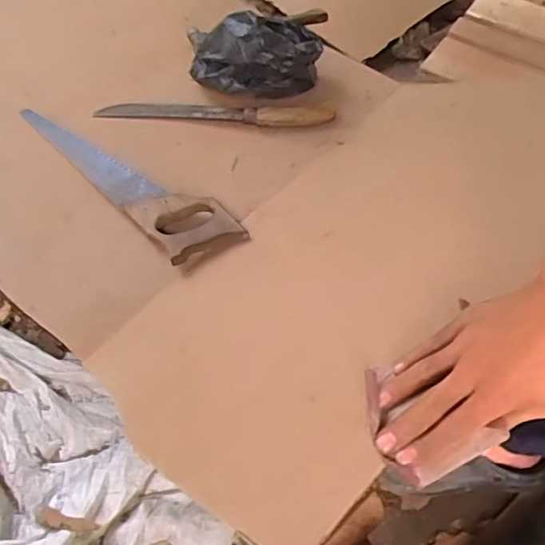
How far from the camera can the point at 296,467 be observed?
0.43m

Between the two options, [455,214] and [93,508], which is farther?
[93,508]

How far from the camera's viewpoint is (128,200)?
735 mm

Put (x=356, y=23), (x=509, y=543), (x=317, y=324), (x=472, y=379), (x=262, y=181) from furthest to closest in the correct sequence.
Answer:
1. (x=356, y=23)
2. (x=509, y=543)
3. (x=262, y=181)
4. (x=317, y=324)
5. (x=472, y=379)

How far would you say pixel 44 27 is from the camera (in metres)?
0.94

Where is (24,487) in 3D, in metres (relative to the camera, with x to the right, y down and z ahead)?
(-0.377, 0.327, 0.853)

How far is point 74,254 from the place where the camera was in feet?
2.32

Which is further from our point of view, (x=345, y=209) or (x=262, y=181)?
(x=262, y=181)

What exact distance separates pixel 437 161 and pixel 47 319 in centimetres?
51.0

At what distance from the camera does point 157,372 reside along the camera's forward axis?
570 millimetres

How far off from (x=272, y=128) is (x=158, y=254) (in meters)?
0.26

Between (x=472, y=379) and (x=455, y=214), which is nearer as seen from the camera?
(x=472, y=379)

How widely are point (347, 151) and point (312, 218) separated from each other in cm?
14.9

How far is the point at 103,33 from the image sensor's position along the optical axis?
0.97m

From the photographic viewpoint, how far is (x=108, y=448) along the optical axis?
898 millimetres

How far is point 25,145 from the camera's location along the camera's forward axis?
804 mm

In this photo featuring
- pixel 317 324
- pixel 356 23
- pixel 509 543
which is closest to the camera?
pixel 317 324

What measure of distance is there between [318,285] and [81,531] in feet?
1.68

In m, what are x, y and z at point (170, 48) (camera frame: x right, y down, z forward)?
(-0.174, -0.382, 0.957)

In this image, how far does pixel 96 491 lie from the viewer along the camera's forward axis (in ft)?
2.81

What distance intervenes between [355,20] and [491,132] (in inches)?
40.08

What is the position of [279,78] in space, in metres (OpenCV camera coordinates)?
(0.010, -0.279, 0.809)

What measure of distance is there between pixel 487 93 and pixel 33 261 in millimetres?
670
